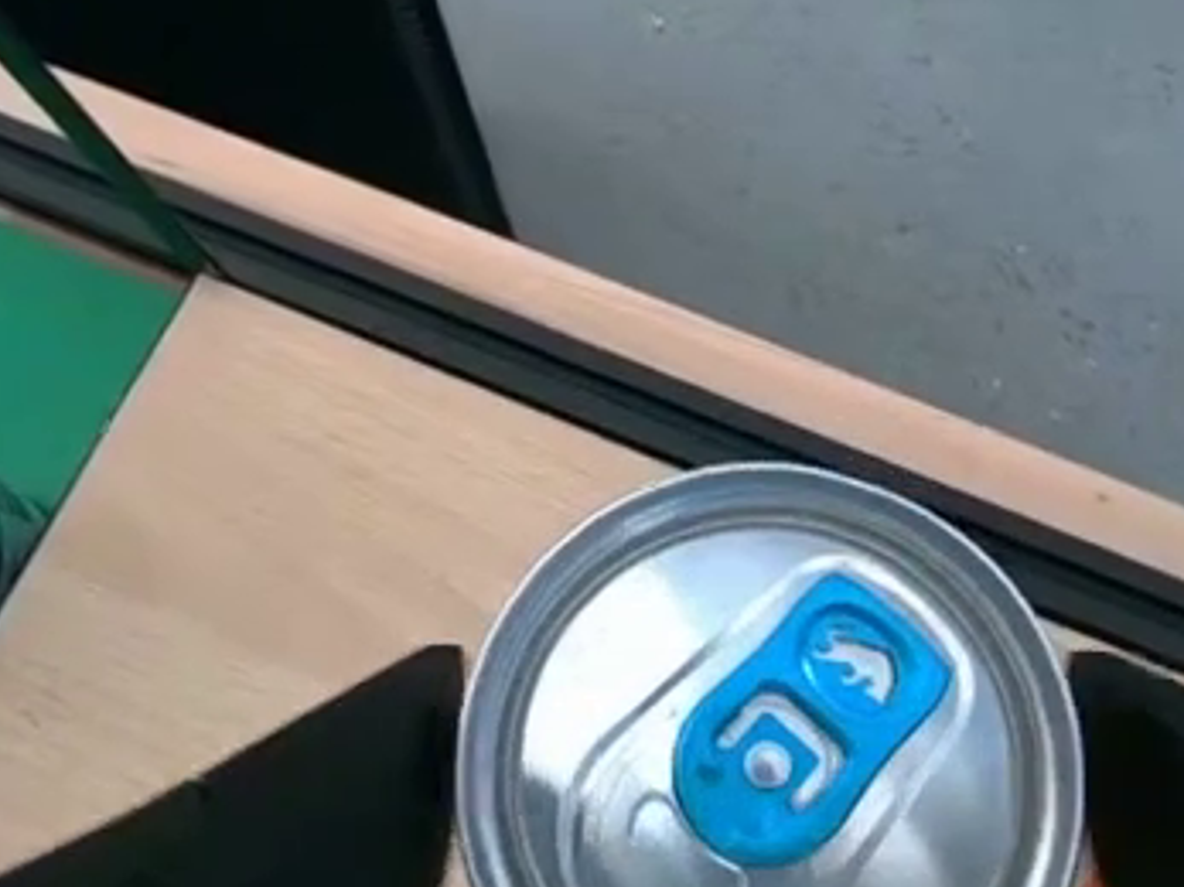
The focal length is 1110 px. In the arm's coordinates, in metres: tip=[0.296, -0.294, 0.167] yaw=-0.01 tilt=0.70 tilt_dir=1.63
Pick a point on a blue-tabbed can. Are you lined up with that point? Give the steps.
Blue-tabbed can: at (766, 782)
Spot straight below the gripper: (772, 697)
Offset right in the picture ≈ -0.002 m
Offset up in the picture ≈ -0.011 m
Picture right, in the arm's axes = (cos(yaw), sin(yaw)) = (cos(-0.01), sin(-0.01)) = (1.000, -0.010)
Picture up, in the arm's axes = (-sin(yaw), cos(yaw)) = (0.010, 1.000)
Move = offset right × picture right + offset up × picture up = -0.002 × (1.000, -0.010) + (-0.011) × (0.010, 1.000) = (-0.002, -0.011) m
Target = tip + move = (0.296, -0.294) + (-0.002, -0.011) = (0.294, -0.305) m
Length of the move = √((-0.002)² + (-0.011)²) = 0.011 m
Lined up (within 0.02 m)? 0.011 < 0.02, so yes
